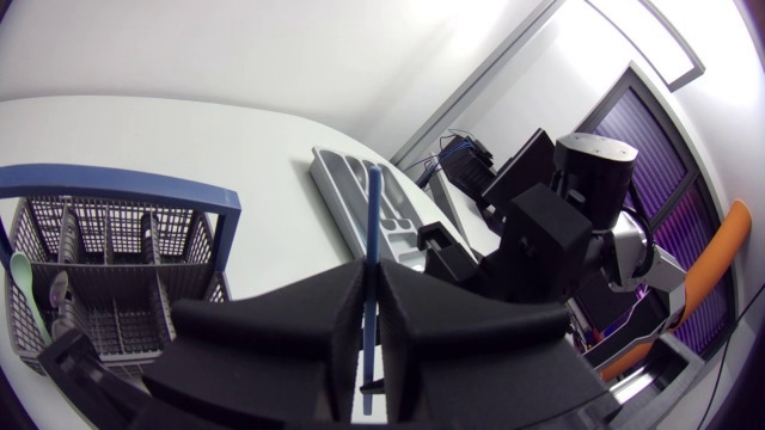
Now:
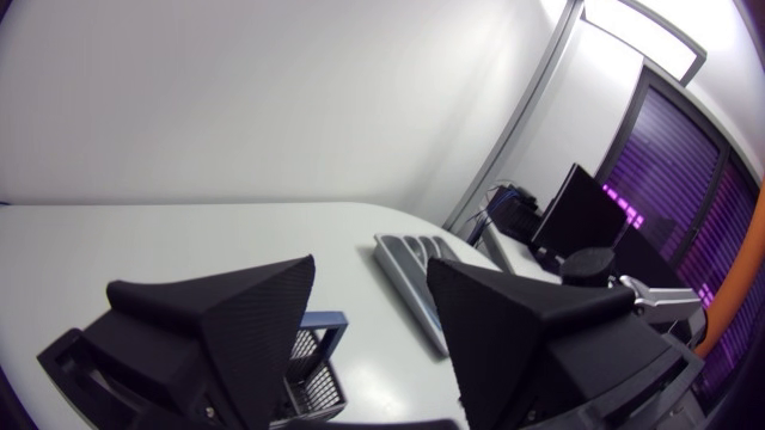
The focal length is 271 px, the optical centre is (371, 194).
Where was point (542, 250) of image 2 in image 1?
[490, 208]
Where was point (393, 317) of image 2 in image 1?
[322, 240]
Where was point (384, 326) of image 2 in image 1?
[309, 249]
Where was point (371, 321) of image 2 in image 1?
[295, 241]
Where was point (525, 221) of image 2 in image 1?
[477, 175]
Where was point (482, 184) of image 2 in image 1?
[435, 126]
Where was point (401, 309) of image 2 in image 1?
[332, 234]
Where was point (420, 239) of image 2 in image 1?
[363, 163]
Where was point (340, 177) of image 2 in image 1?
[287, 85]
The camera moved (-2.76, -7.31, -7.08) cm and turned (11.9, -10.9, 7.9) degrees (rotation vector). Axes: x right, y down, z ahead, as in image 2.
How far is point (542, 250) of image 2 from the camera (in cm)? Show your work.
Same point in image 1: (490, 208)
Lens distortion: too large to triangulate
Depth by eye: about 140.1 cm
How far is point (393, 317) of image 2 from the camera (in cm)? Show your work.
Same point in image 1: (322, 240)
Lens distortion: too large to triangulate
Depth by eye: about 55.2 cm
